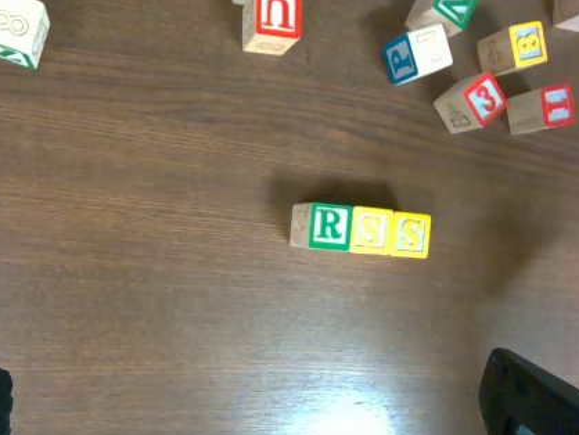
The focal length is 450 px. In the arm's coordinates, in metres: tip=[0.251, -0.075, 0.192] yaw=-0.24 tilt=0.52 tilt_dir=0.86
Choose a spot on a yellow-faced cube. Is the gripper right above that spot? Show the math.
Yellow-faced cube: at (374, 219)
Where the gripper would land: (150, 277)
Gap right in the picture ≈ 0.145 m
Gap up in the picture ≈ 0.040 m
Picture right, in the arm's axes = (cos(yaw), sin(yaw)) = (cos(-0.24), sin(-0.24)) = (0.971, -0.238)
Picture up, in the arm's axes = (-sin(yaw), cos(yaw)) = (0.238, 0.971)
Move = gap right · picture right + gap up · picture up = 0.145 · (0.971, -0.238) + 0.040 · (0.238, 0.971) = (0.150, 0.004) m
Goal = tip + move = (0.251, -0.075) + (0.150, 0.004) = (0.401, -0.071) m
Distance to move = √(0.150² + 0.004²) = 0.150 m
Lined up (within 0.02 m)? 0.150 ≥ 0.02, so no
